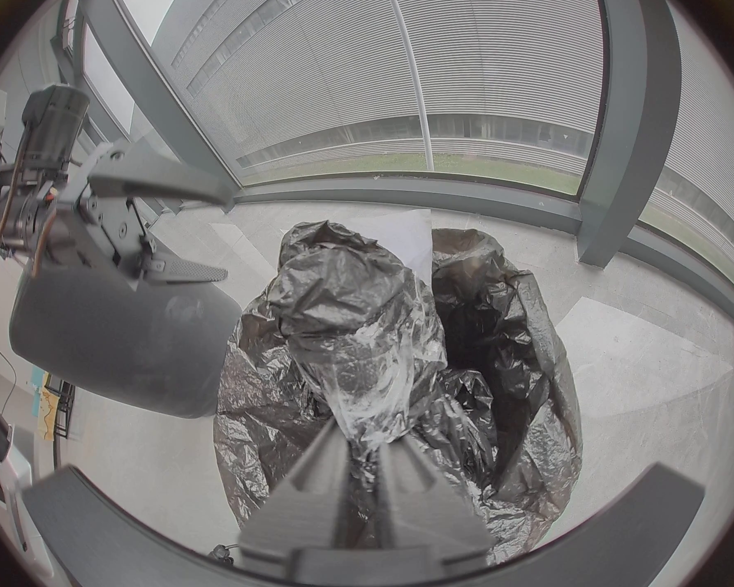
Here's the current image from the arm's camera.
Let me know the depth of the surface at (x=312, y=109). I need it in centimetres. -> 47.1cm
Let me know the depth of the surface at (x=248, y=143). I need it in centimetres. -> 66.5cm
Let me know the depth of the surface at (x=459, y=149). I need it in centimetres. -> 41.9cm
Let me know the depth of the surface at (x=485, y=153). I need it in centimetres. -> 39.6cm
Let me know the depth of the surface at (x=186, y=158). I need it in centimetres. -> 68.6cm
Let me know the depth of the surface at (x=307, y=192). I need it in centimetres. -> 67.5cm
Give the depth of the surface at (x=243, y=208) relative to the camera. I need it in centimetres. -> 89.8cm
